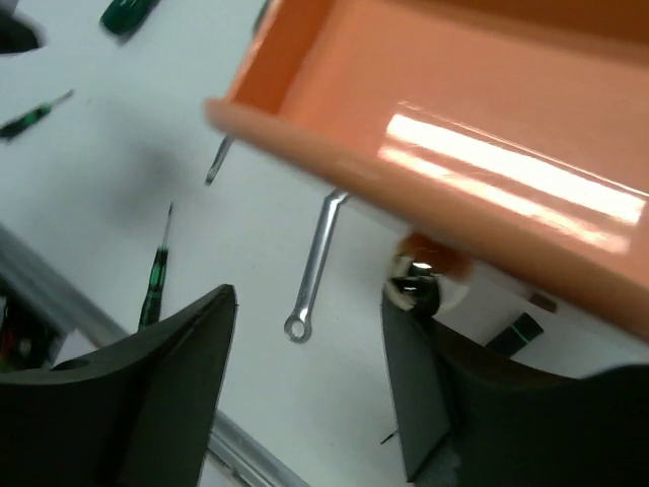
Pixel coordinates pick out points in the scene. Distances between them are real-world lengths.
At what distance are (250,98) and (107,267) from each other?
0.386 meters

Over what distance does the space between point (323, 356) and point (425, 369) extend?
0.260 metres

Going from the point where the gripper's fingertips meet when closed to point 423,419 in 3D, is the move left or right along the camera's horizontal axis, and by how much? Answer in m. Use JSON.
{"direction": "right", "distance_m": 0.028}

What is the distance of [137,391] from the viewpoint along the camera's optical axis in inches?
2.75

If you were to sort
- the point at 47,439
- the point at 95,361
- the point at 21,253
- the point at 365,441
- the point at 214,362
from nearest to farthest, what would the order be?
the point at 47,439, the point at 95,361, the point at 214,362, the point at 365,441, the point at 21,253

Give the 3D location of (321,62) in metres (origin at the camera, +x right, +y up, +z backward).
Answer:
(-0.001, 0.075, -0.159)

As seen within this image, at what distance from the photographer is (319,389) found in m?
0.334

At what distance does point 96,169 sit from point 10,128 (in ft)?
0.651

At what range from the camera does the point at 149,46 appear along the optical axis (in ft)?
1.534

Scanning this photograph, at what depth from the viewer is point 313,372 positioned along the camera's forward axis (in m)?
0.338

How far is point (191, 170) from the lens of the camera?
41.9 cm

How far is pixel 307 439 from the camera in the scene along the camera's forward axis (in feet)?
1.093

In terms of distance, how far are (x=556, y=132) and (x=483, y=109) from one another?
0.94 inches

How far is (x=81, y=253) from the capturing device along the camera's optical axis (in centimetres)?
47.5

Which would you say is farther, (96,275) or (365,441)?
(96,275)

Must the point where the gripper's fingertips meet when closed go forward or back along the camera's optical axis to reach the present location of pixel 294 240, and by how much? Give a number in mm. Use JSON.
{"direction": "forward", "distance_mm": 210}

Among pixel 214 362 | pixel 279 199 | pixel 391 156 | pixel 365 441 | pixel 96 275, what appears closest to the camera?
pixel 214 362

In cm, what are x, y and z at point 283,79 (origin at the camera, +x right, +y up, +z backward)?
(-1.6, 6.7, -15.5)

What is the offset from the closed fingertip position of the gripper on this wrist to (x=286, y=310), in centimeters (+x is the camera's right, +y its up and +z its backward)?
(-2.8, -3.8, -20.5)

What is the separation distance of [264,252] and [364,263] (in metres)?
0.098

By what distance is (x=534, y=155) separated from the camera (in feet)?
0.411

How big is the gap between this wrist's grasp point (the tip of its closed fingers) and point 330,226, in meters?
0.199

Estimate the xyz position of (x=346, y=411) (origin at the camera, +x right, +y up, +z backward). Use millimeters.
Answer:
(17, -132, -323)

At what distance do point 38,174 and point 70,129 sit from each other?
80mm

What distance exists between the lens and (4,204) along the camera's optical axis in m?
0.552

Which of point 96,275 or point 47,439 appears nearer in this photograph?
point 47,439

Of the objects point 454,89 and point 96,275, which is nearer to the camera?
point 454,89
